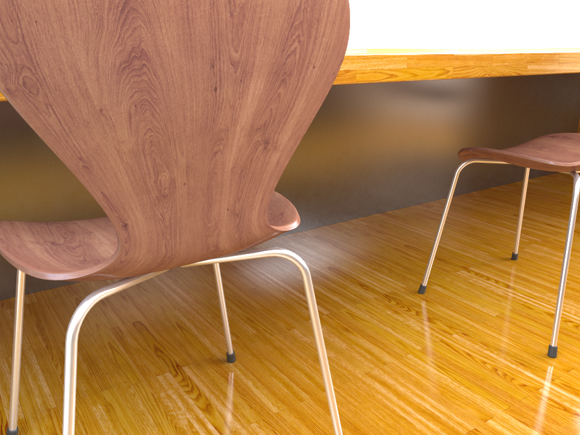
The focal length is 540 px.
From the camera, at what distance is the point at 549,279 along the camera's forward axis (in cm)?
148

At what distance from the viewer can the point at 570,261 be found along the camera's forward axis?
1.61 m

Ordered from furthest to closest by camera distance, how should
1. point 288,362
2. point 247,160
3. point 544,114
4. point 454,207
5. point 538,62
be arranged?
point 544,114 → point 454,207 → point 538,62 → point 288,362 → point 247,160

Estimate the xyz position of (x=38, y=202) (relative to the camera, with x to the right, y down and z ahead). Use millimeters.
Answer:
(-632, -38, 1347)

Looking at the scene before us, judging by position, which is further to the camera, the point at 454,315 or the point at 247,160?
the point at 454,315

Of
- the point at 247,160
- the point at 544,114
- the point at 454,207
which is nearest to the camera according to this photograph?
the point at 247,160

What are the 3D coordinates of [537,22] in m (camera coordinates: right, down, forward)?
(1.75, -1.38, 3.77)

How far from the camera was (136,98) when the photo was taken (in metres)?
0.50

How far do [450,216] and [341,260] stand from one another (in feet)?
2.08

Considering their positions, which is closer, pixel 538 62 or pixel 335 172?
pixel 538 62

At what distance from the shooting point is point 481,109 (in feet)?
7.38

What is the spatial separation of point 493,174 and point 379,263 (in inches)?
43.3

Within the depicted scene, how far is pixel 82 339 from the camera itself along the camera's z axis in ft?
3.87

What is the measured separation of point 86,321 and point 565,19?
3.68 m

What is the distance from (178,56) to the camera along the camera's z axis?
1.65 feet

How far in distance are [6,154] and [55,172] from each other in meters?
0.12

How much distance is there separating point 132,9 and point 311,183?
1379 mm

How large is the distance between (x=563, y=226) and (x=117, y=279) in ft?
5.01

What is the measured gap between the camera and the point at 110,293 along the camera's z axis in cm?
59

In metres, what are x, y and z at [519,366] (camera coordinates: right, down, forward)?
(0.47, 0.30, 1.08)

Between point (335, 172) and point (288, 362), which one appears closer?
point (288, 362)

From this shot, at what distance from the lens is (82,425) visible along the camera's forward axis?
0.91 metres

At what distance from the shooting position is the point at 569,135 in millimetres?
1393
